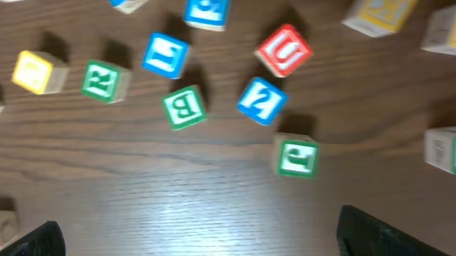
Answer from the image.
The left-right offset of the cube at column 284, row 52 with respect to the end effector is seven centimetres right.
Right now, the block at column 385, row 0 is twenty-two centimetres from the gripper tips.
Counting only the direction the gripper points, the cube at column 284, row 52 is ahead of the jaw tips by sixteen centimetres.
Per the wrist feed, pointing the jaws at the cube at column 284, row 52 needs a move up.
